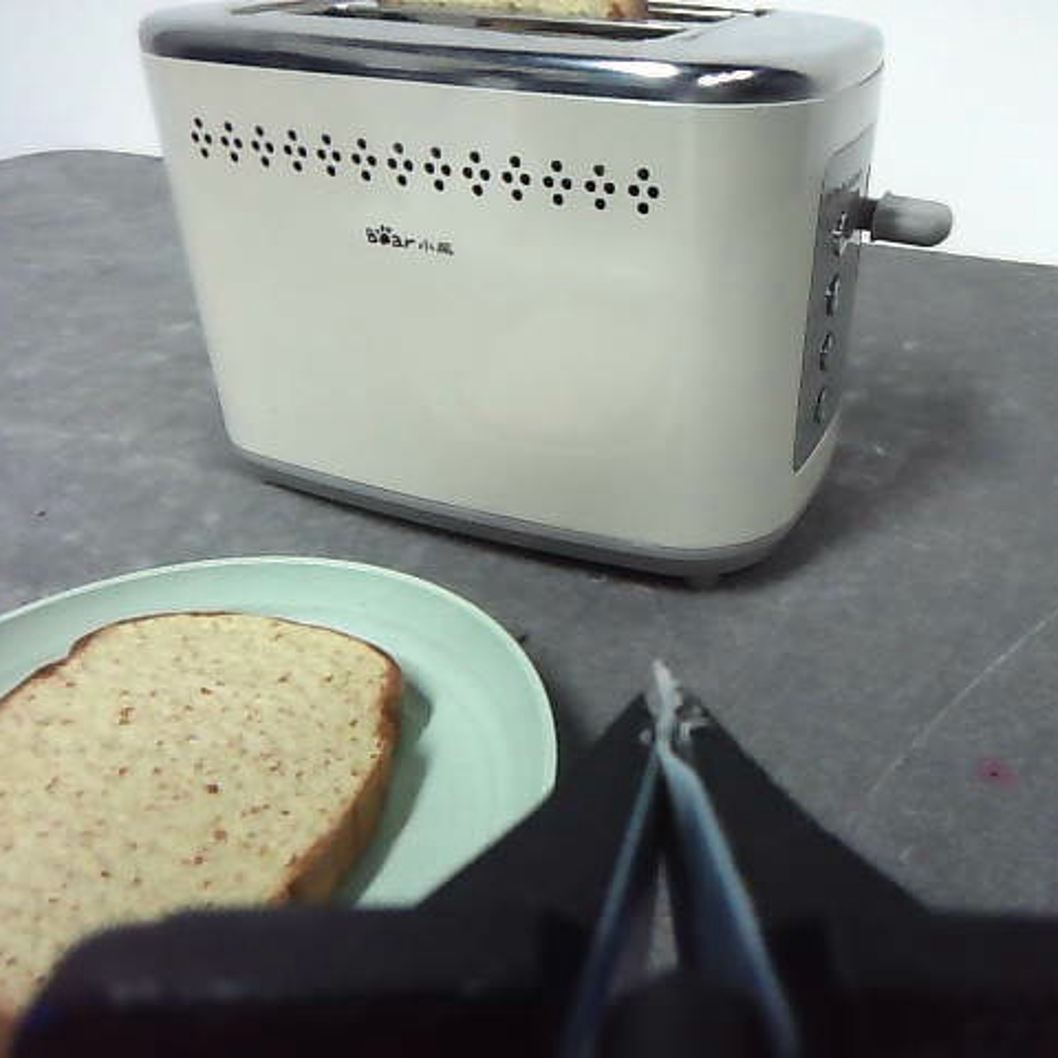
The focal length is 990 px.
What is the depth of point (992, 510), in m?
0.425
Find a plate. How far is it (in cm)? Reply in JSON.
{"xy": [474, 761], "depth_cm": 28.8}
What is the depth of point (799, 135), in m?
0.286
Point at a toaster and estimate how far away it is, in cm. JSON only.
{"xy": [523, 265], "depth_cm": 30.9}
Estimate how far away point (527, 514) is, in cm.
36.1
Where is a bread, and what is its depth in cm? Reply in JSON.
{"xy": [199, 759], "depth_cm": 26.2}
